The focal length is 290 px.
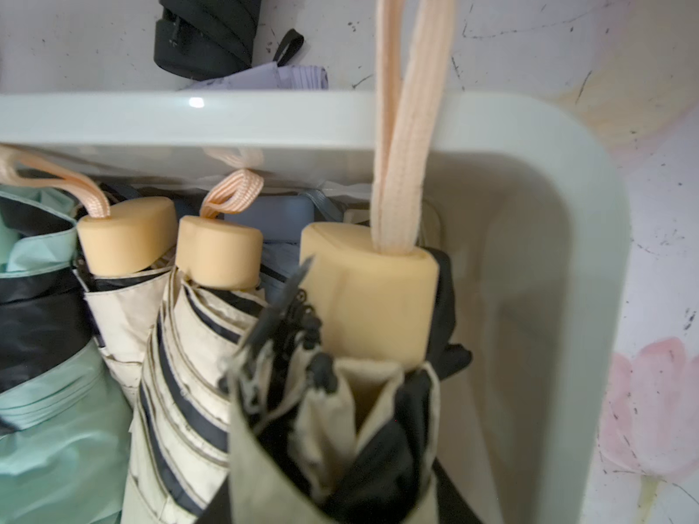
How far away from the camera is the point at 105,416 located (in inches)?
5.63

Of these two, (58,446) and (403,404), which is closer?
(403,404)

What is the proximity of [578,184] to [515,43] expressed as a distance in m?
0.179

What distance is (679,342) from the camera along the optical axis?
215 millimetres

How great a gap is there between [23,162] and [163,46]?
0.439 feet

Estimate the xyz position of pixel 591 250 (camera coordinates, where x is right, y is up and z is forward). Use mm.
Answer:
(51, 2, 66)

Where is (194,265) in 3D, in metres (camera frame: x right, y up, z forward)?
(-0.062, -0.001, 0.114)

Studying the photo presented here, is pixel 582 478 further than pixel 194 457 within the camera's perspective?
No

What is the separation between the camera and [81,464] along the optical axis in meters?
0.130

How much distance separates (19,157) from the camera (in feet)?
0.239

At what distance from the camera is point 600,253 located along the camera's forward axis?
66 mm

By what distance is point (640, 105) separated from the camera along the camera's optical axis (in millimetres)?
192

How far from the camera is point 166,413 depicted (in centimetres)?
11.3

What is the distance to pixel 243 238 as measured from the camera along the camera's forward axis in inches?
4.50

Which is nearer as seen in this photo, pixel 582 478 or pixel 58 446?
pixel 582 478

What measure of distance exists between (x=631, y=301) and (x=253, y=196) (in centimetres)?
25.5

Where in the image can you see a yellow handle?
[369, 308]
